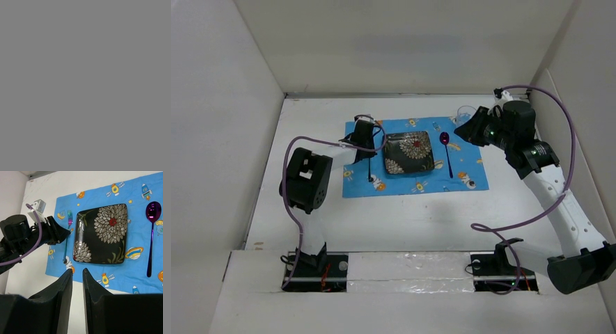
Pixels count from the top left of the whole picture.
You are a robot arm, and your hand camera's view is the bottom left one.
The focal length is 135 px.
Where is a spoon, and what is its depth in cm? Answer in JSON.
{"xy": [151, 236], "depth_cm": 37.4}
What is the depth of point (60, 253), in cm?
56.4
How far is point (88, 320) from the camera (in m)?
0.06
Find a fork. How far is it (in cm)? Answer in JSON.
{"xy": [66, 247], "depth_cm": 55.2}
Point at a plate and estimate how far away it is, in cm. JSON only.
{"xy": [102, 233], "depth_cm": 45.9}
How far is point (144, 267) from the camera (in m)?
0.38
